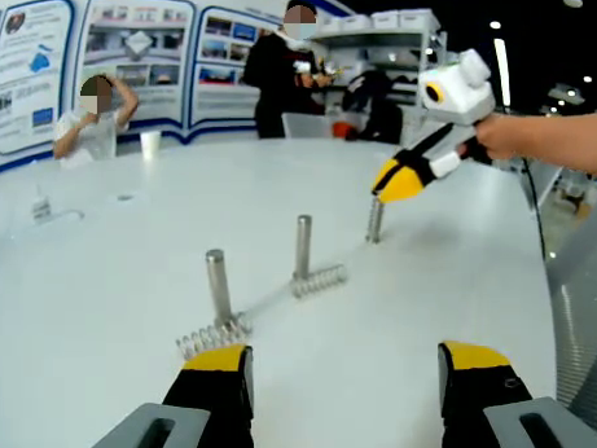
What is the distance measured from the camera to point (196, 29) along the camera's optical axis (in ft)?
5.763

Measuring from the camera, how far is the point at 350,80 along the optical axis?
222.5cm

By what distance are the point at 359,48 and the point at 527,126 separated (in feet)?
10.771

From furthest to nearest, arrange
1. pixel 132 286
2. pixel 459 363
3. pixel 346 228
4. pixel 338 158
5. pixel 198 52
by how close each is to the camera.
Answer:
pixel 198 52 → pixel 338 158 → pixel 346 228 → pixel 132 286 → pixel 459 363

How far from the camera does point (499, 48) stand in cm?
267.0

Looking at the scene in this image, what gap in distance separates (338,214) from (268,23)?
8.910 feet

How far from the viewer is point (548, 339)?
0.144 metres

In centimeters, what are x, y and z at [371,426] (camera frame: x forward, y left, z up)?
(11.2, -3.3, -10.7)

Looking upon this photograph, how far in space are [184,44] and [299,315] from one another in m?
2.382

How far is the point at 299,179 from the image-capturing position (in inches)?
23.07

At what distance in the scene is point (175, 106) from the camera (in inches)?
77.61

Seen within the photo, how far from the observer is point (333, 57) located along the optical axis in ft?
9.534

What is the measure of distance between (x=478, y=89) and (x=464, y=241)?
20.5cm

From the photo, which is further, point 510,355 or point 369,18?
point 369,18

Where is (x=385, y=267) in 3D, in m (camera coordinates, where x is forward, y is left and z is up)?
(0.265, -0.087, -0.044)

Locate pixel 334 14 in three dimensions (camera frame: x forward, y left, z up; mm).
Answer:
(2733, -350, 2656)

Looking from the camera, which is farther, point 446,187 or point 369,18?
point 369,18

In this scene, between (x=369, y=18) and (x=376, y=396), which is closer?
(x=376, y=396)

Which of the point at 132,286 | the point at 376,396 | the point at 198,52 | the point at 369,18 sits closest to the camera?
the point at 376,396

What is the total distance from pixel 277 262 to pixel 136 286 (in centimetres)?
13.9

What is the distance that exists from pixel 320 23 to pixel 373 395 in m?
3.526

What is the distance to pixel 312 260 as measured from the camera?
27.3 centimetres

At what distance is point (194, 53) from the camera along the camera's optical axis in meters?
1.870
